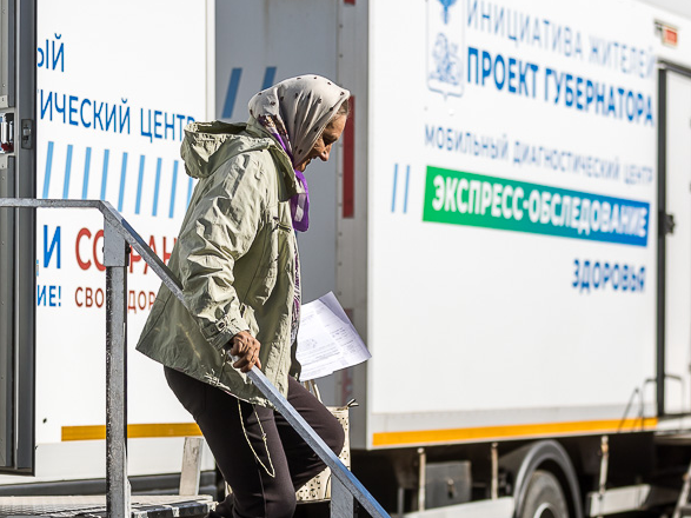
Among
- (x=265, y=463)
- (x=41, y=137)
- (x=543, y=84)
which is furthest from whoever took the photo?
(x=543, y=84)

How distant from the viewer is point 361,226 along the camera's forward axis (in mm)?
7544

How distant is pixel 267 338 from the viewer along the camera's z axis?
15.2 feet

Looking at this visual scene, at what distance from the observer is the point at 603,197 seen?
380 inches

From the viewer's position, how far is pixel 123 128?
19.2ft

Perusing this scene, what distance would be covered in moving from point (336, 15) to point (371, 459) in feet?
6.79

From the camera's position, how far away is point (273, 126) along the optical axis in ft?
15.5

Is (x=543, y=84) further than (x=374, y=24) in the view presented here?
Yes

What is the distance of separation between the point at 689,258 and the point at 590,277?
1456 mm

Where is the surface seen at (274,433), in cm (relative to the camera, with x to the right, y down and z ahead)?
(-19, 48, 462)

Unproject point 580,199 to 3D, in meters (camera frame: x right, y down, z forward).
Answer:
(1.32, -0.33, 9.38)

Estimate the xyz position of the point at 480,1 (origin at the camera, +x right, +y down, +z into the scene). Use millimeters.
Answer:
(677, -1286, 8372)

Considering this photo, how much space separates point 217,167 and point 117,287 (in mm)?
432

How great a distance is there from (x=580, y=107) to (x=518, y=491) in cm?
219

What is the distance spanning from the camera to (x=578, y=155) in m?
9.35

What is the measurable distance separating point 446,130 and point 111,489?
388 cm

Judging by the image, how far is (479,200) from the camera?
330 inches

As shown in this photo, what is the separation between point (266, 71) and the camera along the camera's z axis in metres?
7.80

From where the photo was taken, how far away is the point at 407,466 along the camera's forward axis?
790 cm

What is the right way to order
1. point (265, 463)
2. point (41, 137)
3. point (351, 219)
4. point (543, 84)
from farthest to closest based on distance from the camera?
point (543, 84)
point (351, 219)
point (41, 137)
point (265, 463)

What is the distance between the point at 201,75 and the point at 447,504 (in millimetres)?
2873

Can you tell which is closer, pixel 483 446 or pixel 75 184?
pixel 75 184

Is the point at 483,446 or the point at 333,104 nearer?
the point at 333,104
